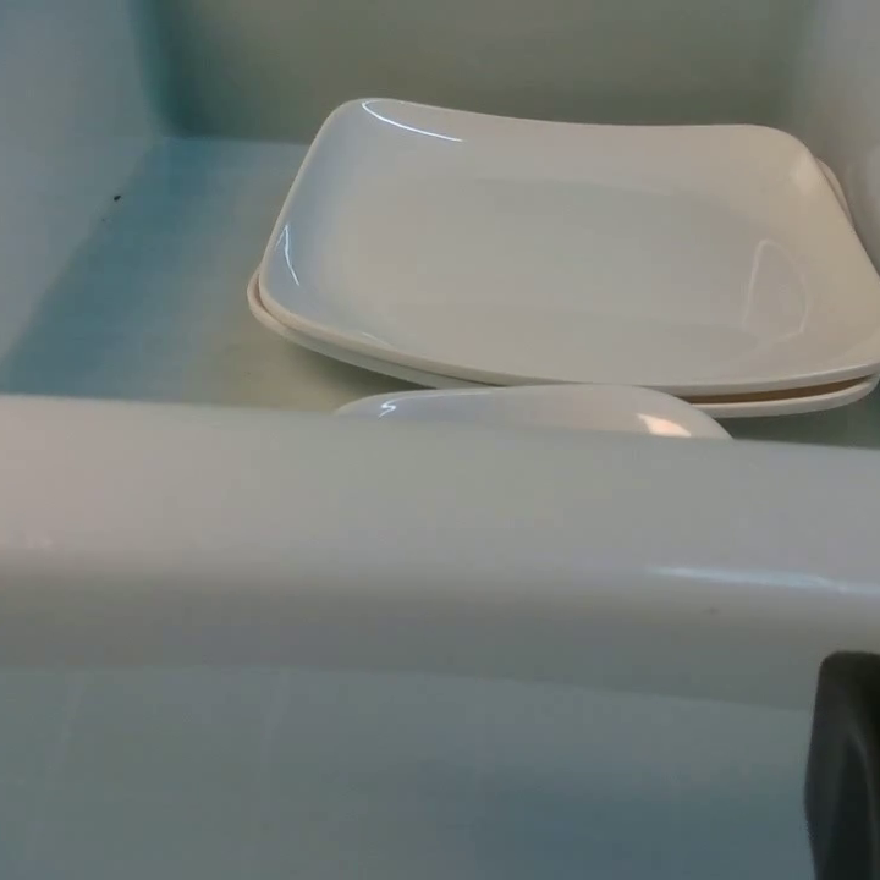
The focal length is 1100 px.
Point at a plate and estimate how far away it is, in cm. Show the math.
Location: (505, 252)
Opposite edges: (274, 230), (875, 273)
Apparent size = sqrt((875 - 274)**2 + (273 - 230)**2) = 603 px
Actual size ~ 23.7 cm
Depth = focal length * actual size / apparent size = 1100 * 23.7 / 603 = 43.2 cm
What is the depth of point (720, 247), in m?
0.473
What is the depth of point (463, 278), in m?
0.439
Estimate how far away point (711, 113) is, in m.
0.585
